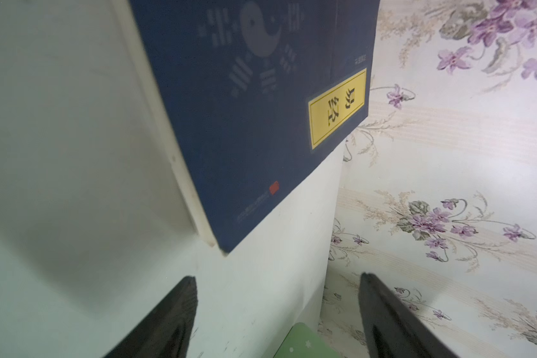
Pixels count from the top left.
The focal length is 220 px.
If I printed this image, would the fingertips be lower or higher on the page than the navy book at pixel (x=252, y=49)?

Lower.

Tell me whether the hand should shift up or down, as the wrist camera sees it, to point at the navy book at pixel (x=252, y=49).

Up.

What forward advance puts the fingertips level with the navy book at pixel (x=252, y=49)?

3.7 cm.

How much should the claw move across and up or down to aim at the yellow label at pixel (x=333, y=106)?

Right by 3.9 cm and up by 5.2 cm.

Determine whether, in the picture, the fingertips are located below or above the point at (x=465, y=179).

Below.

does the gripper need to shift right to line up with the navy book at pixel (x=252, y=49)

No.

